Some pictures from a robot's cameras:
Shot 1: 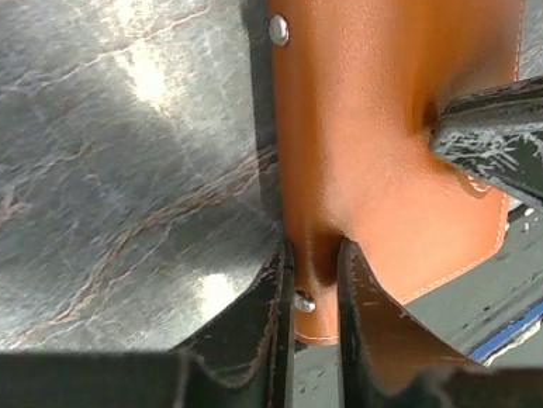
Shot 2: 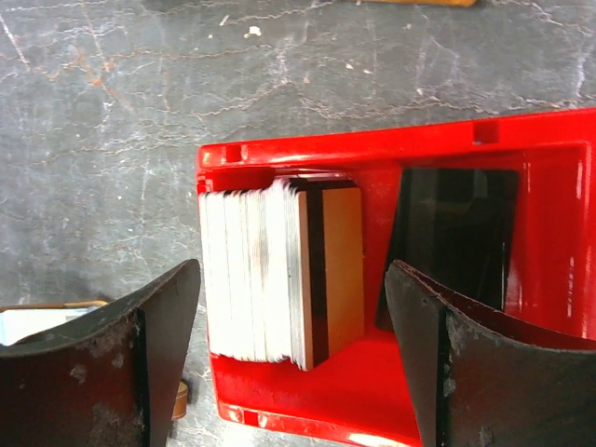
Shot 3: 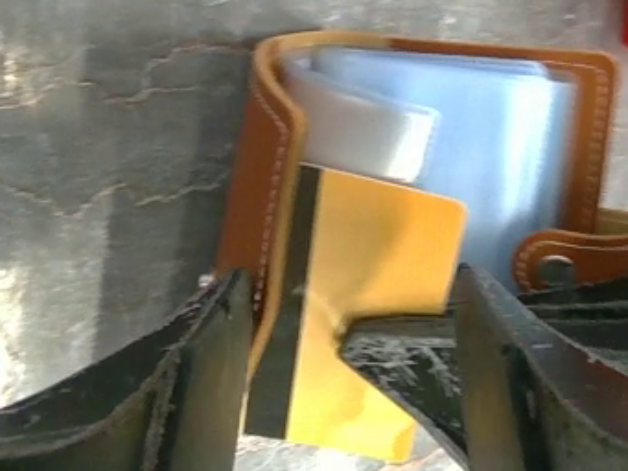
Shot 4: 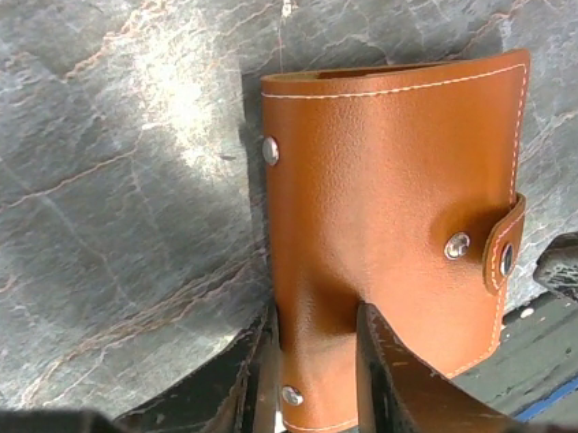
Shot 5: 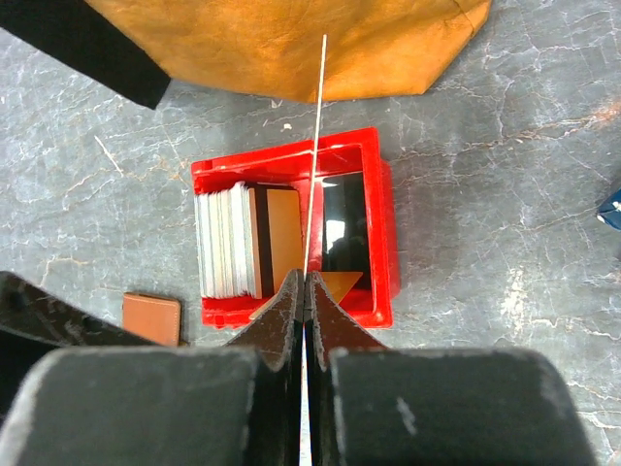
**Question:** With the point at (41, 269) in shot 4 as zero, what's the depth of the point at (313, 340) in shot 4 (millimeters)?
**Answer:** 23 millimetres.

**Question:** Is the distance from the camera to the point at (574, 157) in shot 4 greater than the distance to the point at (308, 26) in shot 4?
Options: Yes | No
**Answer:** Yes

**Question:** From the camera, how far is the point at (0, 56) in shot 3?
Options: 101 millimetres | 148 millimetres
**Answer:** 148 millimetres

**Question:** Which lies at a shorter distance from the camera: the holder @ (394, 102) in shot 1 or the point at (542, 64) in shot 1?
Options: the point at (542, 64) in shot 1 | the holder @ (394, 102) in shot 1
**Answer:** the holder @ (394, 102) in shot 1

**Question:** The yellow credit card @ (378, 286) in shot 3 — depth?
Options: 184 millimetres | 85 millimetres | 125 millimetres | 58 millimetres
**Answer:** 184 millimetres

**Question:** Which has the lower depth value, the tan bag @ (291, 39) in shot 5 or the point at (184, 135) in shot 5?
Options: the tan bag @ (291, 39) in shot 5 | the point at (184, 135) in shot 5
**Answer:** the tan bag @ (291, 39) in shot 5

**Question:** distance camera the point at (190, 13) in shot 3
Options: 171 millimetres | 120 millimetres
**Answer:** 171 millimetres

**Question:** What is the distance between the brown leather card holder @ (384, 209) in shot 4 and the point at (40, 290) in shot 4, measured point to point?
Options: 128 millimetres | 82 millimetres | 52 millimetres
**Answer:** 82 millimetres

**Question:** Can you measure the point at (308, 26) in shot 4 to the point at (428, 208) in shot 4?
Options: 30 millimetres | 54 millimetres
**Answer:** 54 millimetres

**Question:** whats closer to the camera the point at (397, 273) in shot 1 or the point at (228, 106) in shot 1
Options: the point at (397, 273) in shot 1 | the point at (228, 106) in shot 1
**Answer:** the point at (228, 106) in shot 1

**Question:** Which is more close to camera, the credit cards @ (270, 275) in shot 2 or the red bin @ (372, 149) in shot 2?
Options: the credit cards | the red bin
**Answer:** the red bin

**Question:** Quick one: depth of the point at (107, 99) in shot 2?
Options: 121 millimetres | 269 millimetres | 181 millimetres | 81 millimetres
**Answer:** 269 millimetres

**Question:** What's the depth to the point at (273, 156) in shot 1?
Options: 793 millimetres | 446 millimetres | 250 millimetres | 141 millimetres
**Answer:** 141 millimetres

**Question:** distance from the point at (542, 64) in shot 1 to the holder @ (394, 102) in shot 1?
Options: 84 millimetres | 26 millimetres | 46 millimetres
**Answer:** 84 millimetres

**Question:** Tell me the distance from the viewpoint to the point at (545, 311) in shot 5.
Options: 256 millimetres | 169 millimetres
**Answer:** 256 millimetres

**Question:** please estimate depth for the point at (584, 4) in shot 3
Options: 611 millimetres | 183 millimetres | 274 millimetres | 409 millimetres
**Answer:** 274 millimetres

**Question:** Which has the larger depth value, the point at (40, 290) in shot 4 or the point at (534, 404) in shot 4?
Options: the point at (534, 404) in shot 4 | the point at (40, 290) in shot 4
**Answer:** the point at (534, 404) in shot 4

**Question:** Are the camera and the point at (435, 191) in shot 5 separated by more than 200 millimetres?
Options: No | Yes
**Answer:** Yes

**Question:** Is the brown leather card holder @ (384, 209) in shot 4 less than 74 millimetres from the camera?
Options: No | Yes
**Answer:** No

